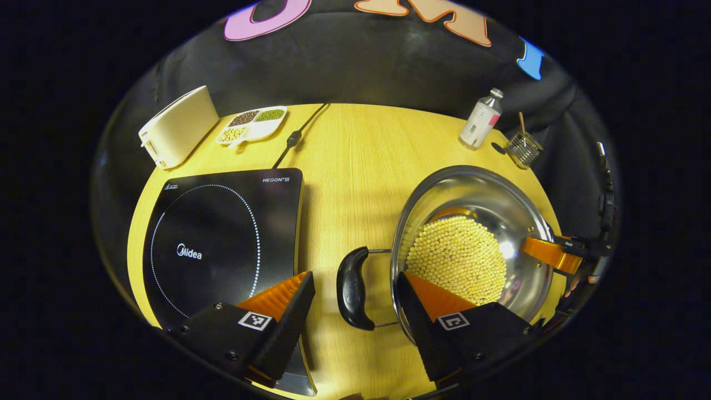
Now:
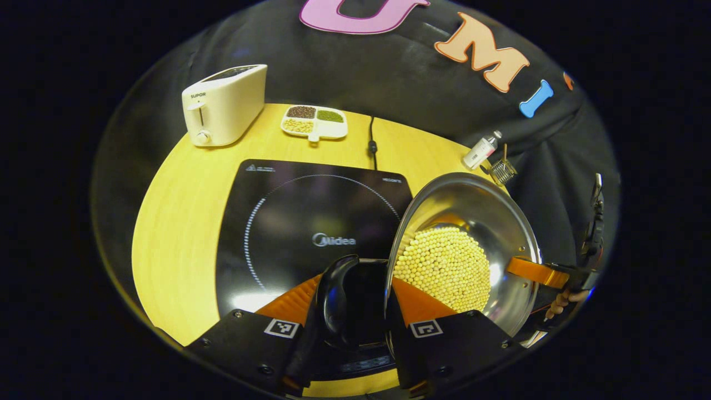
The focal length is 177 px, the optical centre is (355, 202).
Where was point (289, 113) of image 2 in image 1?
[231, 123]
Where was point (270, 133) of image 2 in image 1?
[211, 146]
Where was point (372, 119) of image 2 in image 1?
[326, 106]
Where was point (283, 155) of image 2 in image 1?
[210, 167]
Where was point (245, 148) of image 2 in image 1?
[189, 165]
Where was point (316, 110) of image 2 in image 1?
[260, 112]
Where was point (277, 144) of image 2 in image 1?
[211, 156]
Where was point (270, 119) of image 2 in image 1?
[219, 132]
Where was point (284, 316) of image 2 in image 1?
on the gripper
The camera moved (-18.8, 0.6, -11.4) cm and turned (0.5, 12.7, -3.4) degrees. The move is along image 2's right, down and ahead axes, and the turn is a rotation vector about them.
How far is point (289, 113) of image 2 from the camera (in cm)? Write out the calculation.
In image 1: (231, 123)
Lens distortion: too large to triangulate
Estimated depth: about 35.4 cm
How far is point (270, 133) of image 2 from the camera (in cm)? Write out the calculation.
In image 1: (211, 146)
Lens distortion: too large to triangulate
Estimated depth: about 31.8 cm
